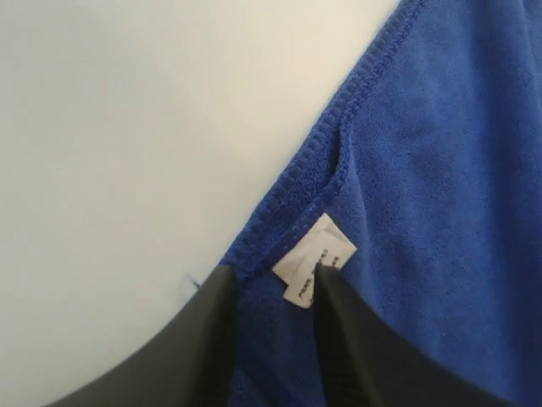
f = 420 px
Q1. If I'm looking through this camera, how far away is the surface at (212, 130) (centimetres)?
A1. 13

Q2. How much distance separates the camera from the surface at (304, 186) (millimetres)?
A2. 141

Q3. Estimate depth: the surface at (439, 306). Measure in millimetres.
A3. 168

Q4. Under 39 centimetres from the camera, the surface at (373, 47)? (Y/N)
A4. Y

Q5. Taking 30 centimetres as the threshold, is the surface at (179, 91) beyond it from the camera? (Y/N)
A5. N

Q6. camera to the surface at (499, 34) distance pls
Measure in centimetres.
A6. 20

